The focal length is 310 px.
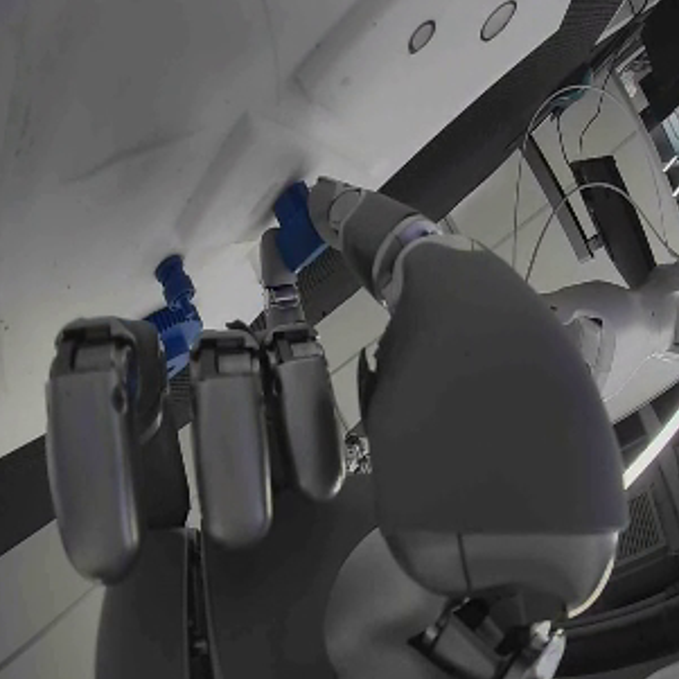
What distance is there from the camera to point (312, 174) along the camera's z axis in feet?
0.443

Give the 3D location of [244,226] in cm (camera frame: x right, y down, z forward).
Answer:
(-4.4, -4.1, 13.3)

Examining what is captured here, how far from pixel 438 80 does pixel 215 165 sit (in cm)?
11.3

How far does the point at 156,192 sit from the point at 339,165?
0.303 ft

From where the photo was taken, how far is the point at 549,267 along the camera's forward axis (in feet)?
3.848

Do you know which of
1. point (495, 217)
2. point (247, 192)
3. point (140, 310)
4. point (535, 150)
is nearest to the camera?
point (247, 192)

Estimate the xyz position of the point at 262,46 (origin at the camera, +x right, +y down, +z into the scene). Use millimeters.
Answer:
(-22, -63, 65)

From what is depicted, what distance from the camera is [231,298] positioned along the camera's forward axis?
0.730 feet

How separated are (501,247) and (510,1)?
1.340 m

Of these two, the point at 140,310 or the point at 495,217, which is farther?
the point at 495,217

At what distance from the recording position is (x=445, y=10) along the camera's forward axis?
78mm

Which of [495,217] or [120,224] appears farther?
[495,217]

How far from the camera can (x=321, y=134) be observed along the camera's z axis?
0.376 feet

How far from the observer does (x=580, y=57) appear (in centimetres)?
28.3

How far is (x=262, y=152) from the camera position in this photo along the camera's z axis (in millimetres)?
100

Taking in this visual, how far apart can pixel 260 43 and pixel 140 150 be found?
0.040m

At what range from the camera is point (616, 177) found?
36.9 cm

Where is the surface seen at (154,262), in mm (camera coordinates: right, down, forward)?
(-80, -25, 116)

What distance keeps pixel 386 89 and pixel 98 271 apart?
5.05 inches

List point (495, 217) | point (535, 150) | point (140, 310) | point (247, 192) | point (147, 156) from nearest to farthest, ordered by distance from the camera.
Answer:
1. point (147, 156)
2. point (247, 192)
3. point (140, 310)
4. point (535, 150)
5. point (495, 217)

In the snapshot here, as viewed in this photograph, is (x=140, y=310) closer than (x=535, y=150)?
Yes

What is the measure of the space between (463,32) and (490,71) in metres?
0.072

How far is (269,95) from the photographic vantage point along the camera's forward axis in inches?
3.25
